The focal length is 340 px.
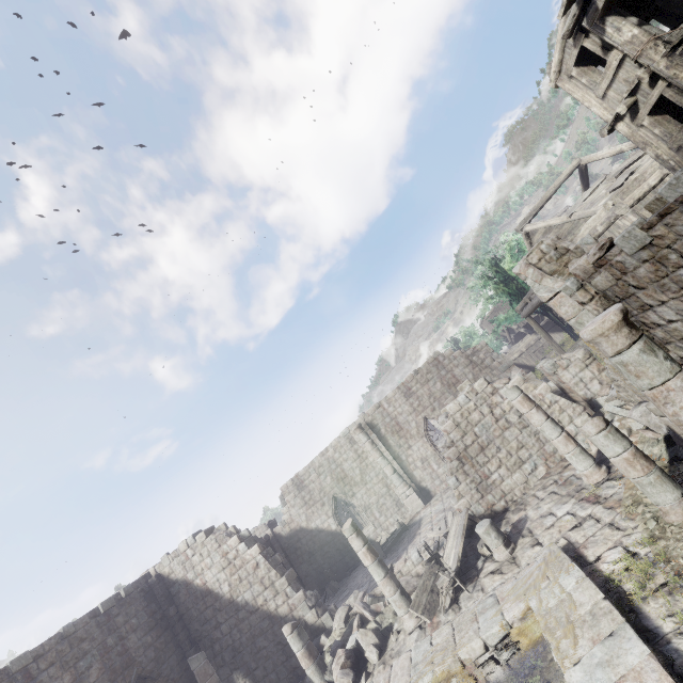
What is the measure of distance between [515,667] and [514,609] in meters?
0.92

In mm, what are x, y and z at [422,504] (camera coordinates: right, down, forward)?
(5054, 10209, 21422)

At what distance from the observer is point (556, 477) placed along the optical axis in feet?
38.4

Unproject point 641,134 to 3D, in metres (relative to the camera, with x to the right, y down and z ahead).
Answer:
(9.63, -6.62, 10.95)

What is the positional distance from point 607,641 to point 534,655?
2184 millimetres

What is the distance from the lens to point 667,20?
1170 cm

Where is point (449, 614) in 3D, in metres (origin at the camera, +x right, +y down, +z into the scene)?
(2.97, 7.47, 9.35)

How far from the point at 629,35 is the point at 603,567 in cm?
1344

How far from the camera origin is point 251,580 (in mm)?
14312

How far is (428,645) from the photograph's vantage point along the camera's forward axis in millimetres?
8234

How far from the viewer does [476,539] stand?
39.5 feet

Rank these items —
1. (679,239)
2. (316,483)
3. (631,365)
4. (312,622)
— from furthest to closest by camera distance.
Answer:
(316,483), (312,622), (679,239), (631,365)

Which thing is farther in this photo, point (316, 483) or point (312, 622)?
point (316, 483)

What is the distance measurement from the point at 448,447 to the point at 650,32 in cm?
1393

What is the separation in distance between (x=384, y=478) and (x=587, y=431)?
17347 mm

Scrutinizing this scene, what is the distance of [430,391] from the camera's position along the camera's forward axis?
23.3 meters

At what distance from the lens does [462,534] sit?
36.2ft

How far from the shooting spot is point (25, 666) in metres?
10.4

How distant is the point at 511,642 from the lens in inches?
277

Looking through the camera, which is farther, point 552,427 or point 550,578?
point 552,427

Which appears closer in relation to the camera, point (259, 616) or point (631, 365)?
point (631, 365)

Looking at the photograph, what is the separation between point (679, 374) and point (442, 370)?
1970 centimetres

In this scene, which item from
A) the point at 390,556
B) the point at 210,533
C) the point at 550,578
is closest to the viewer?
the point at 550,578
